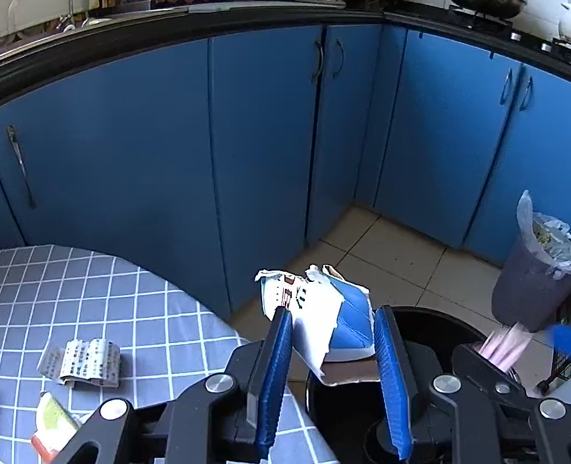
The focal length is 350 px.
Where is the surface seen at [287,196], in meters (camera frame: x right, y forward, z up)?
(0.005, 0.954, 0.097)

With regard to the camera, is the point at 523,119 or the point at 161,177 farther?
the point at 523,119

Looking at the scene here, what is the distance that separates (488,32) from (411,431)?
127.4 centimetres

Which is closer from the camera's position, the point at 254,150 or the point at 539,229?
the point at 254,150

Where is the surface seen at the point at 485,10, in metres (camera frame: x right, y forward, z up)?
(0.667, 0.908, 0.790)

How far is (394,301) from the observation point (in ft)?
3.49

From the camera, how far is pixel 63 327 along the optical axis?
24.4cm

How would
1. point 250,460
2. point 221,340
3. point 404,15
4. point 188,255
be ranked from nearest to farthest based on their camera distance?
1. point 250,460
2. point 221,340
3. point 188,255
4. point 404,15

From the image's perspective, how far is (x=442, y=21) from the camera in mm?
891

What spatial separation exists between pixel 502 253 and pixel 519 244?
0.842ft

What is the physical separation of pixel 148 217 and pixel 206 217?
0.516ft

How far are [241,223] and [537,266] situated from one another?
2.639ft

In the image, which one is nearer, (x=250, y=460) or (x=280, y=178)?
(x=250, y=460)

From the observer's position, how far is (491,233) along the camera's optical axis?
109.5cm

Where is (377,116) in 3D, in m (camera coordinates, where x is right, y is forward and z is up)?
(0.311, 1.154, 0.406)

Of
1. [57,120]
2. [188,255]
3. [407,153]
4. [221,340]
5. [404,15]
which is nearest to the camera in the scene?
[221,340]

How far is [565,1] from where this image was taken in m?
0.86

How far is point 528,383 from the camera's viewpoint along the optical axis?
78.1cm

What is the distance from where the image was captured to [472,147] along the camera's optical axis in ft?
3.24

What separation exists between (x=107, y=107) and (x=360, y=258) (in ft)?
3.21

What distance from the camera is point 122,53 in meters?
0.41

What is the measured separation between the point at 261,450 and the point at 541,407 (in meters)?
0.06

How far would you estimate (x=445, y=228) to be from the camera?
3.948 feet
